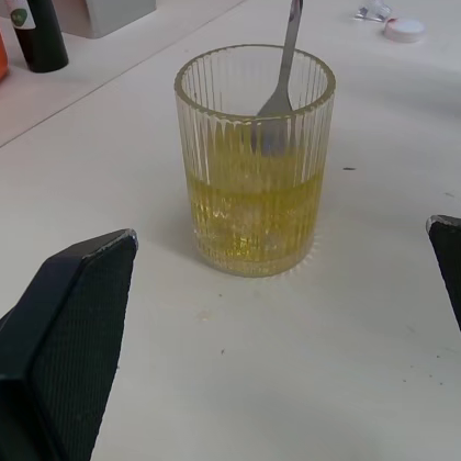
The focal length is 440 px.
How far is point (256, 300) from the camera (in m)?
0.211
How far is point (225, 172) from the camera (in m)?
0.184
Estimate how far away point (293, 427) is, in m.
0.164
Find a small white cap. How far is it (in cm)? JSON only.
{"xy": [401, 30], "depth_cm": 42.3}
